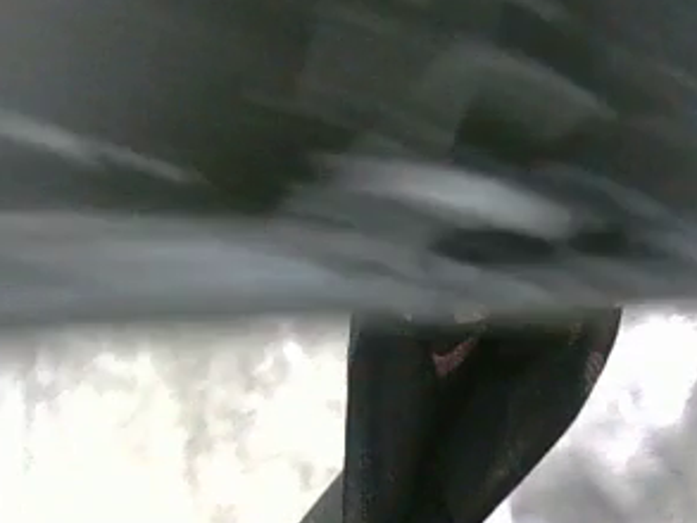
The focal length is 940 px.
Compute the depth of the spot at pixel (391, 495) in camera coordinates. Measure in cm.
9.3cm or so.

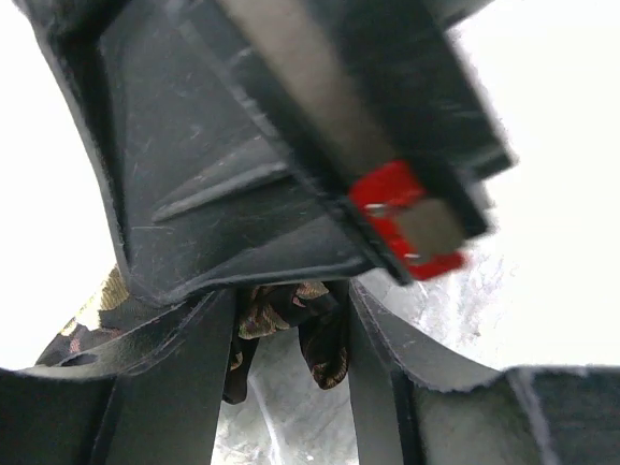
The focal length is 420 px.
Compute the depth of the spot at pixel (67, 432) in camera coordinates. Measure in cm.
5.1cm or so.

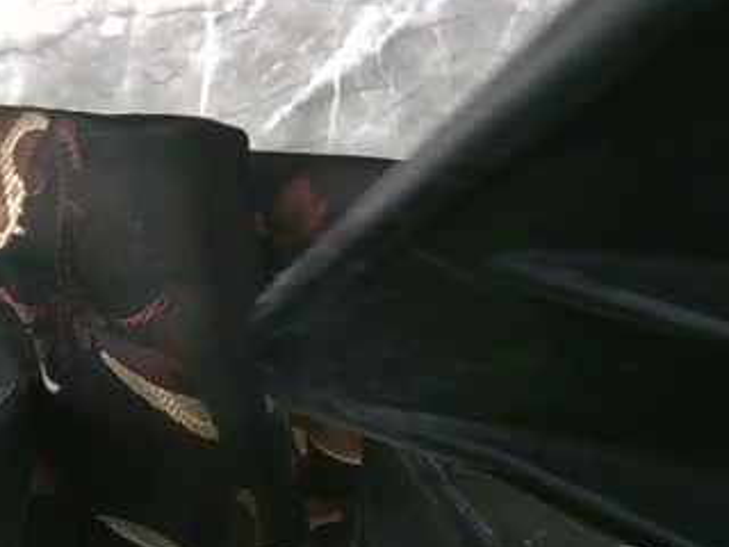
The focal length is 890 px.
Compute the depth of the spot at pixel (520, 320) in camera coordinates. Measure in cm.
8.0cm or so.

